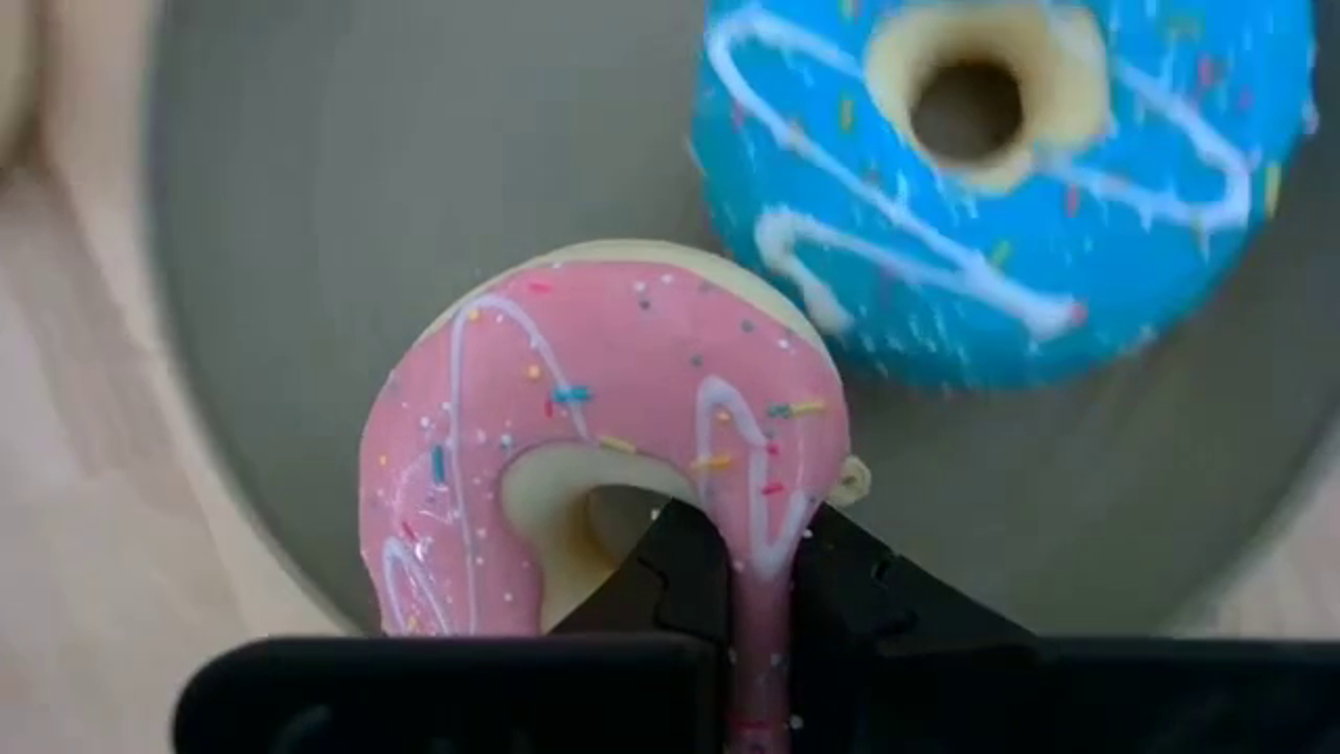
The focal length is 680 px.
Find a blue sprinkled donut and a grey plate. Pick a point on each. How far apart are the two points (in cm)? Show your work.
Blue sprinkled donut: at (985, 273), depth ≈ 9.5 cm
Grey plate: at (403, 143), depth ≈ 13.4 cm
Gap in the image plane ≈ 10.3 cm
Depth gap = 13.4 - 9.5 = 3.9 cm
Straight-line distance = √(gap in the image plane² + depth gap²) = √(10.3² + 3.9²) = 11.0 cm
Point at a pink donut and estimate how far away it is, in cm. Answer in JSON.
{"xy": [620, 367], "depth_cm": 8.5}
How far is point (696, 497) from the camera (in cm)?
8.6
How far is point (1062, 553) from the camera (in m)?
0.123
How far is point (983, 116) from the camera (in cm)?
11.5
